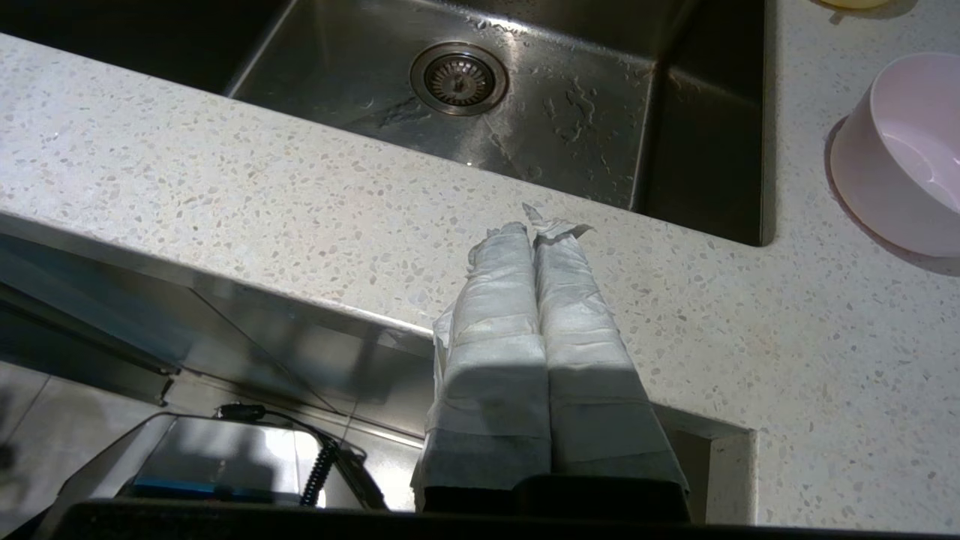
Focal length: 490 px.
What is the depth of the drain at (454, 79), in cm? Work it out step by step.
Real span ≈ 11.7 cm
Edges: (410, 79), (506, 79)
Span in pixels = 506 - 410 = 96 px
Distance from the camera = focal length · real span / span in pixels = 490 · 11.7 / 96 = 59.7 cm
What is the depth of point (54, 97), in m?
0.251
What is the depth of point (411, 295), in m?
0.226
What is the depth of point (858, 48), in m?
0.336
